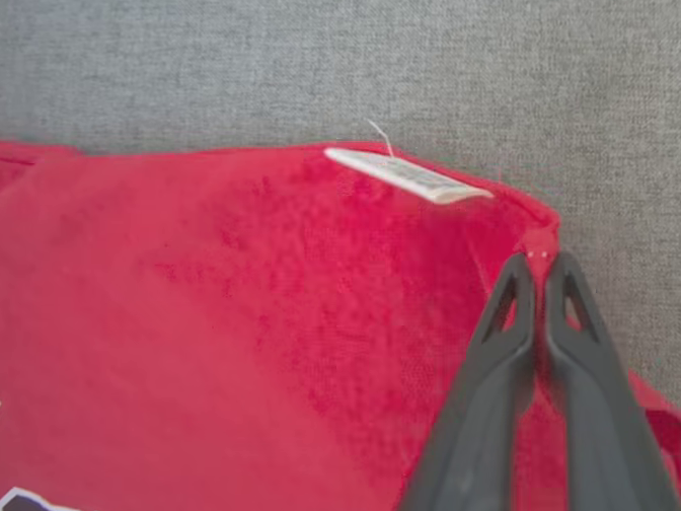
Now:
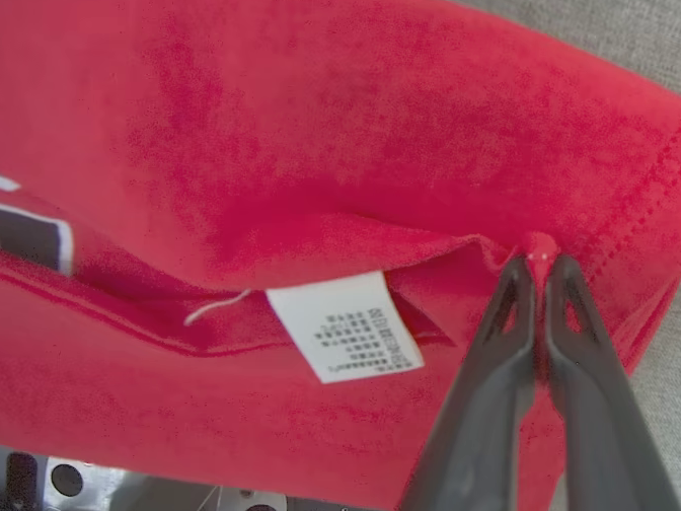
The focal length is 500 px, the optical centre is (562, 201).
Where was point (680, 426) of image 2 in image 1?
out of view
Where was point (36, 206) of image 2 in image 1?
out of view
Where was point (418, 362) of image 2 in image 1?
out of view
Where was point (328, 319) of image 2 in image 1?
out of view
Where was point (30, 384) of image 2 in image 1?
out of view
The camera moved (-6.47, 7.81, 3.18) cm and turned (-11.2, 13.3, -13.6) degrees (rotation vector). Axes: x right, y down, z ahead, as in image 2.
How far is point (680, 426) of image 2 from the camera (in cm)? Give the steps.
Match in image 1: out of view, so can't triangulate
Depth ≈ 15.2 cm
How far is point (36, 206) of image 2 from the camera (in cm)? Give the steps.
Match in image 1: out of view, so can't triangulate
Depth ≈ 10.8 cm
